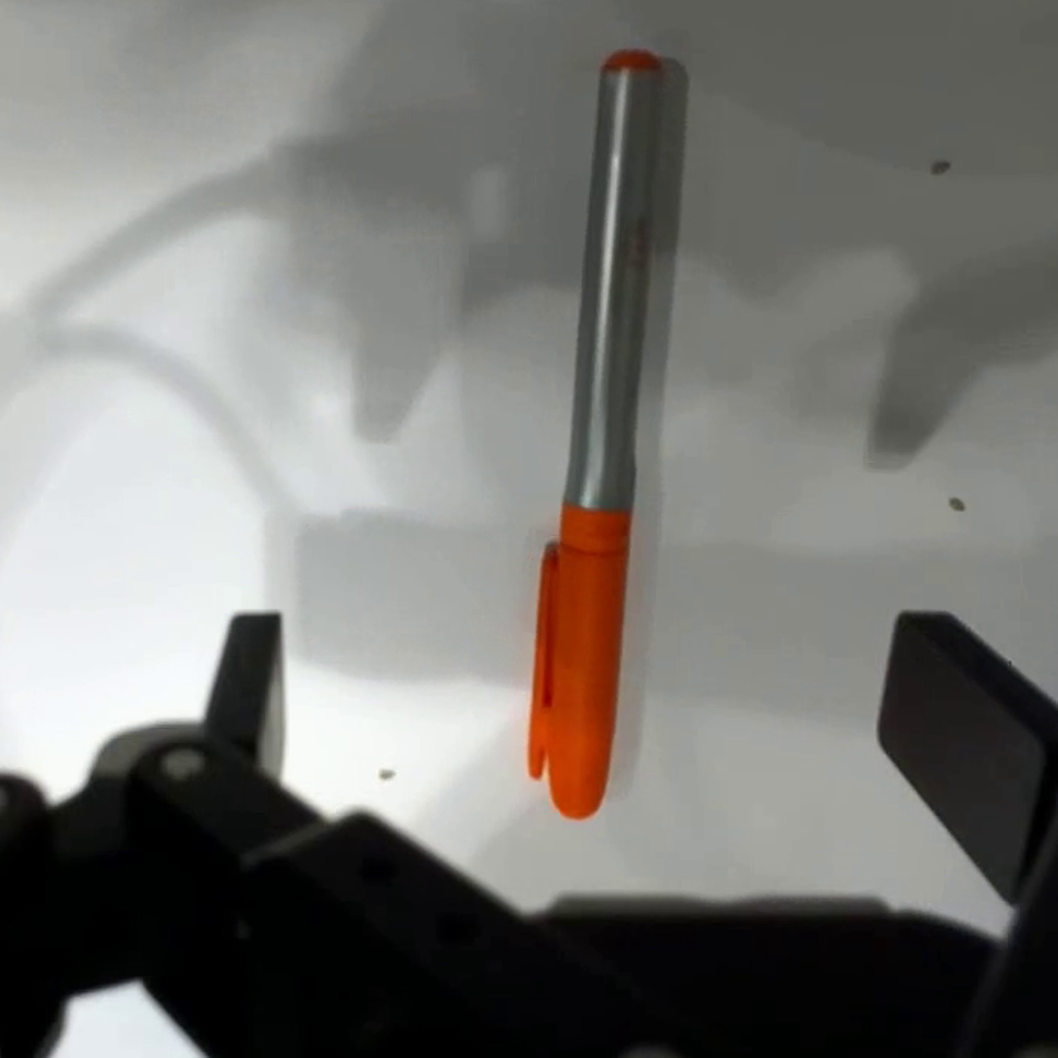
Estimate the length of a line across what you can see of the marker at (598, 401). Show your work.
Actual span ≈ 13.8 cm
Endpoints: (563, 817), (628, 51)
Span in pixels = √((628 − 563)² + (817 − 51)²) = 769 px
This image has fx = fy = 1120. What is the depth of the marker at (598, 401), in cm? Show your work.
Distance from the camera = focal length × actual span ÷ span in pixels = 1120 × 13.8 ÷ 769 = 20.1 cm
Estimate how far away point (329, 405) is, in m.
0.206
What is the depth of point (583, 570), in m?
0.203
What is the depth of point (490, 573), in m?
0.214
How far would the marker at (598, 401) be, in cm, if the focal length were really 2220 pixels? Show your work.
Distance from the camera = focal length × actual span ÷ span in pixels = 2220 × 13.8 ÷ 769 = 39.8 cm
